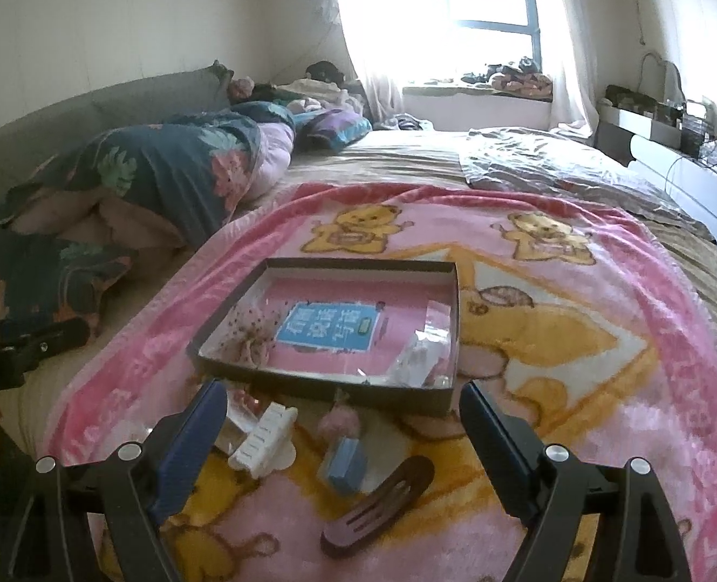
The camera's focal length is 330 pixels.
pixel (499,233) depth from viewpoint	23.1 inches.
further back: pixel (408,57) or pixel (388,321)	Pixel (408,57).
pixel (446,32)-pixel (535,254) closer to camera	Pixel (535,254).
pixel (160,482) range from camera	2.5 inches.
distance between pixel (160,482) and pixel (408,57)	126.3 inches.
camera depth of pixel (199,487)	9.4 inches.
distance between pixel (446,32) and pixel (499,233)	114.5 inches.
